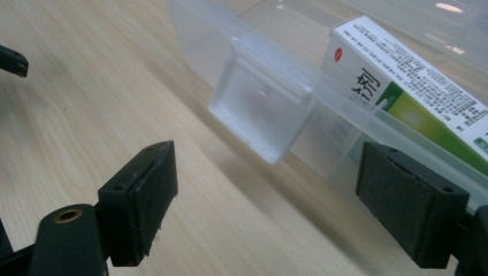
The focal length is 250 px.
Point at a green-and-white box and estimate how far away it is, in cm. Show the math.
Position in the image: (384, 73)
Opposite edges: (398, 118), (435, 69)
Apparent size = √((435 − 398)² + (118 − 69)²) = 61 px
Real size ≈ 3.2 cm
Depth = focal length × real size / apparent size = 250 × 3.2 / 61 = 13.1 cm
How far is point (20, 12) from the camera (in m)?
0.337
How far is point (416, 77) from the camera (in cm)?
13.4
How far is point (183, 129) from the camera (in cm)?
24.0
